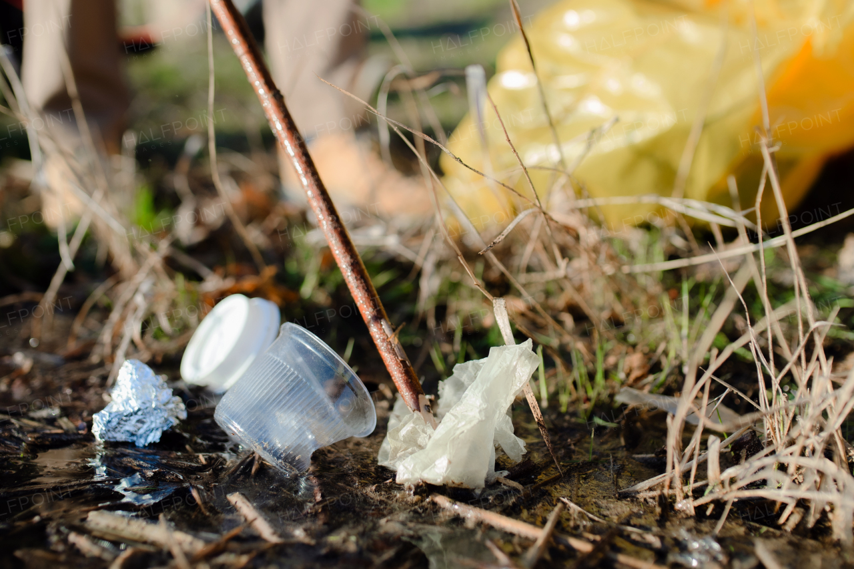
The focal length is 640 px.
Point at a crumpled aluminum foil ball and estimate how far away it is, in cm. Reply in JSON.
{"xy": [137, 407], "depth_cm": 36.2}
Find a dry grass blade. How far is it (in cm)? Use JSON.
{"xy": [528, 392], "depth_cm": 31.8}
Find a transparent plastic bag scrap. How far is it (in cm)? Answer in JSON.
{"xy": [463, 424], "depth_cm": 30.0}
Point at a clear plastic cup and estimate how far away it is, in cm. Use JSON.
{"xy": [295, 401], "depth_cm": 33.1}
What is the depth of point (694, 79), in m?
0.507
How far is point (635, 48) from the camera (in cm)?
54.2
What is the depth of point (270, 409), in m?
0.333
